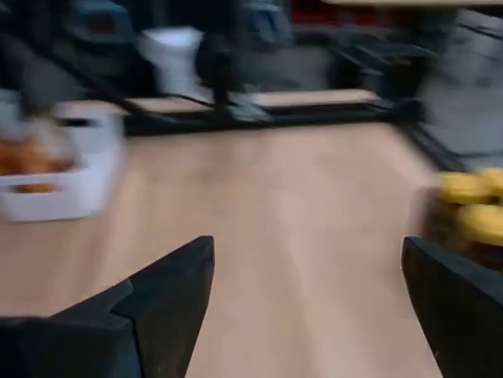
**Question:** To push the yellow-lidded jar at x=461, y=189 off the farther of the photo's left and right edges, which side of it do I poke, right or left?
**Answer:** right

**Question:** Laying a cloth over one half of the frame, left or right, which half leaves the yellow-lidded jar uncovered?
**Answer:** left

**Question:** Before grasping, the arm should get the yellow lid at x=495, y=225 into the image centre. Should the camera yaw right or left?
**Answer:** right

